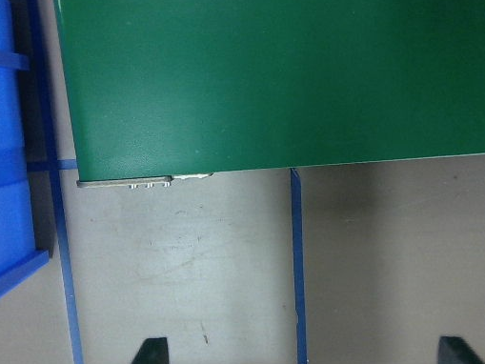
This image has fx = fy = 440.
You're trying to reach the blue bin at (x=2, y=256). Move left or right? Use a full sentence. In this image, the blue bin sits on the gripper's left.
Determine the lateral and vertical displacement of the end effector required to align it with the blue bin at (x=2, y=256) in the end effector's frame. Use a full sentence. To center the blue bin at (x=2, y=256) on the tool axis, the gripper moves 9.8 inches left and 1.0 inches down.
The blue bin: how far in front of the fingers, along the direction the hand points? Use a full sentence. The approach-axis offset between the TCP and the blue bin is 8.7 inches.
